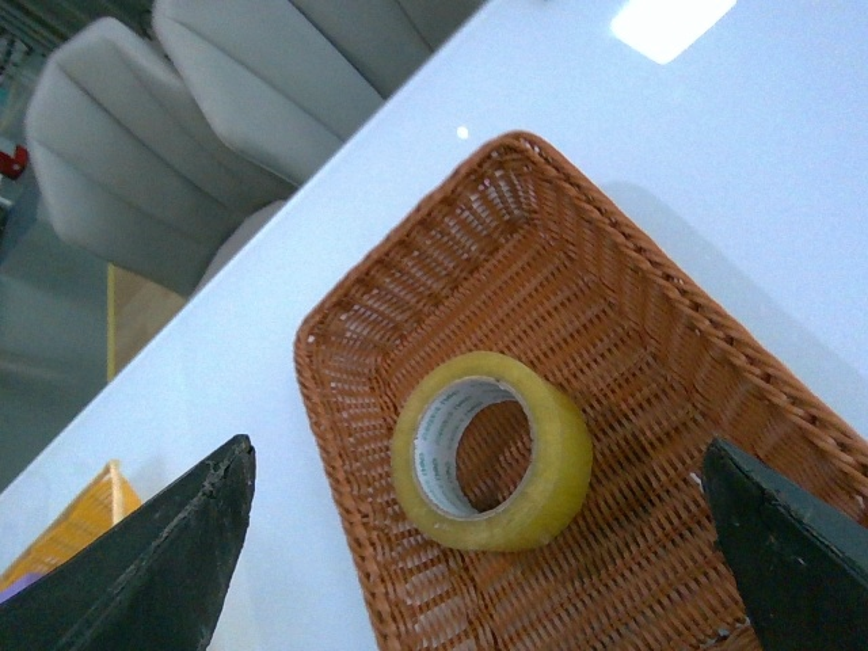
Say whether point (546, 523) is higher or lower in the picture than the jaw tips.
Lower

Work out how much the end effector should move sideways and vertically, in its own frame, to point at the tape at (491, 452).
0.030 m right, 0.180 m down

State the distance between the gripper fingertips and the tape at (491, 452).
Roughly 0.267 m

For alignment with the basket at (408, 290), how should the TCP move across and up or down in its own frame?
0.028 m left, 0.114 m down

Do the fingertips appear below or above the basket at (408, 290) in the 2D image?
Below

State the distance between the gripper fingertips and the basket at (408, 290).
Roughly 0.327 m

